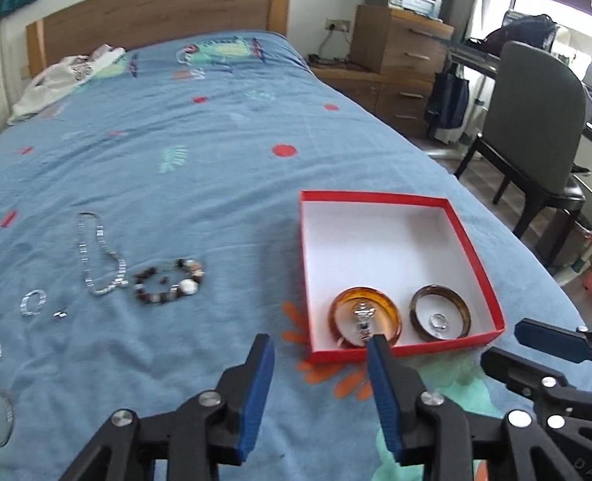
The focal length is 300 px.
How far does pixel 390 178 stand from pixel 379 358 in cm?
42.6

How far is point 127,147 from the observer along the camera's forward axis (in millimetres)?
526

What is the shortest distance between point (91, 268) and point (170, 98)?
0.642 metres

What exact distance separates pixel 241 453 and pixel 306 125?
0.641 m

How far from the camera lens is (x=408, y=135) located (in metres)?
1.827

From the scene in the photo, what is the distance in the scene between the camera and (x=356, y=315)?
289 millimetres

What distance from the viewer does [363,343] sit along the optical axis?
268 mm

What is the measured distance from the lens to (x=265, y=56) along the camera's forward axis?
1.136m

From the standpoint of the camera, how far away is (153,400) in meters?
0.213

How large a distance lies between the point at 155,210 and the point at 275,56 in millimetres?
1095

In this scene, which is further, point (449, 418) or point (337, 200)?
point (337, 200)

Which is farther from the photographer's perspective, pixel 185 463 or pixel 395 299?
pixel 395 299

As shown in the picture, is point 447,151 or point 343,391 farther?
point 447,151

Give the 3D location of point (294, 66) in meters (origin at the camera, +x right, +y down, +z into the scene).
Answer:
(-0.020, -0.747, 1.139)

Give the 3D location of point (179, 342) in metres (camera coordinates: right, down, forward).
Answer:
(-0.110, 0.092, 0.255)

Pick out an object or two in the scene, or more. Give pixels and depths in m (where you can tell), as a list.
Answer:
- silver chain [98,254]
- dark chair [541,130]: 0.670 m
- amber bangle [392,321]
- red-rimmed white box [475,272]: 0.306 m
- brown bangle [462,313]
- beaded bracelet [169,284]

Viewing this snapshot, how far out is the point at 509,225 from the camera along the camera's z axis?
122.8cm

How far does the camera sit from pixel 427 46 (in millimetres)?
1392
